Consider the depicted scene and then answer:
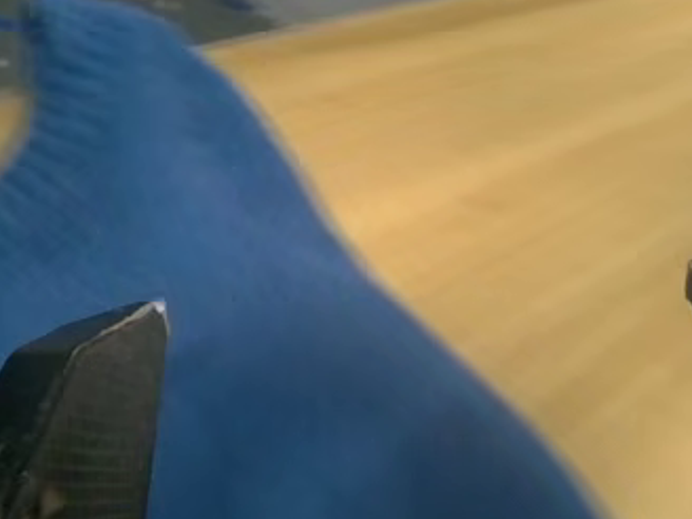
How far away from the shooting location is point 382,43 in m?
0.229

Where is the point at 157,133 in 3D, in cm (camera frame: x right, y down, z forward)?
(-3.8, -2.5, 16.8)

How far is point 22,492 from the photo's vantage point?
66mm

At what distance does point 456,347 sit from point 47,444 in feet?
0.391

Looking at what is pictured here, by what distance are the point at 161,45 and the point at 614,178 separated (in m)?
0.133

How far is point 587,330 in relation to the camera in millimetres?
197

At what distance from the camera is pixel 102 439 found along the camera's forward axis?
0.083 m

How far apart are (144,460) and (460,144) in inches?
5.62

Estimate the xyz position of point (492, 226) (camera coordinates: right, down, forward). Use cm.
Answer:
(3.7, -0.8, 20.6)

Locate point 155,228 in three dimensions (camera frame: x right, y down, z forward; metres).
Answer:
(-0.036, -0.006, 0.158)

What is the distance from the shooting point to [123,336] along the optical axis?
0.304 ft

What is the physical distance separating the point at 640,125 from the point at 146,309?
0.198m

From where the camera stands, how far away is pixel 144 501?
9.7cm

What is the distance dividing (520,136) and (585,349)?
6.7 cm

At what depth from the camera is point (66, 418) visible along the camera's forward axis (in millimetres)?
75

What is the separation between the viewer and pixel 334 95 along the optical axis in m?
0.210

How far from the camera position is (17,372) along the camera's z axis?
0.261 ft
